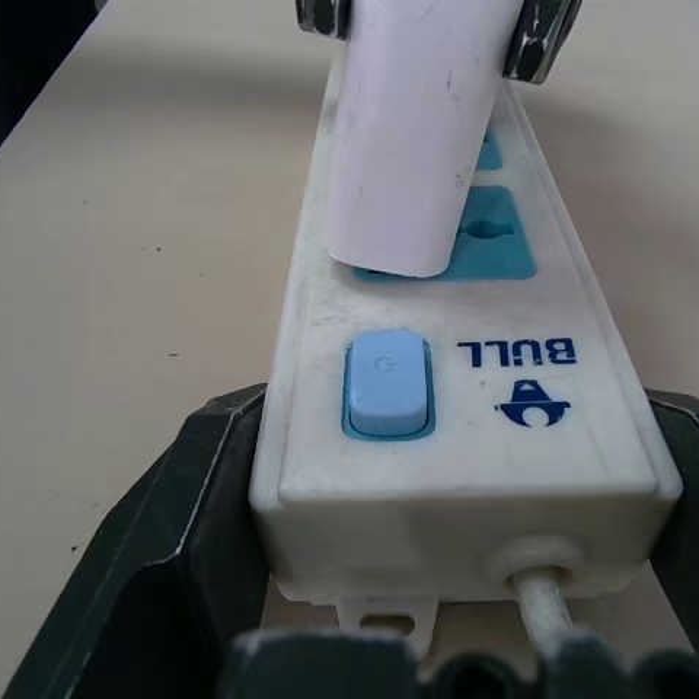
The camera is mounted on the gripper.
[request] Measure the width of the switch from the image. Roughly is fine.
[reply] About 12 millimeters
[request] what's the real distance the switch to the strip
Roughly is fine.
[reply] About 11 millimeters
[request] What's the range from the camera to the strip? Roughly is fine.
[reply] About 80 millimeters
